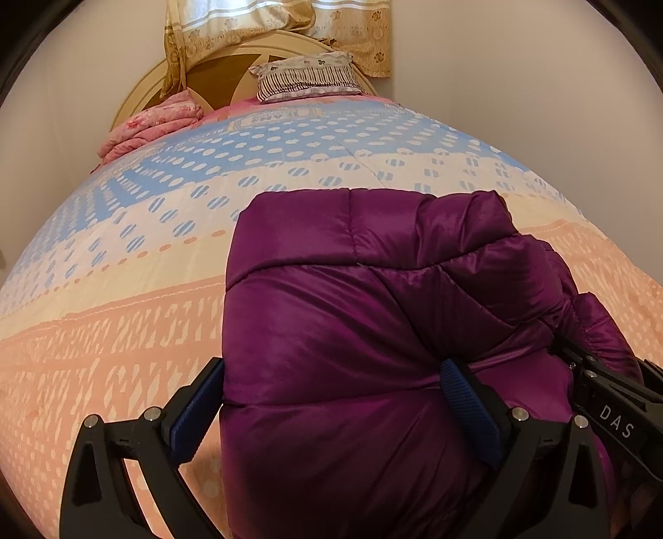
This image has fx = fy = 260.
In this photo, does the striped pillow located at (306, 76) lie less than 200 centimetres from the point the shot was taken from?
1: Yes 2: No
1: Yes
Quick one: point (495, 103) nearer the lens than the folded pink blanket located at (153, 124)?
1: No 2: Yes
1: No
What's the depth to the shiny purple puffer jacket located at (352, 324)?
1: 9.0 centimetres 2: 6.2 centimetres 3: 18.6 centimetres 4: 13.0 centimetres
1: 9.0 centimetres
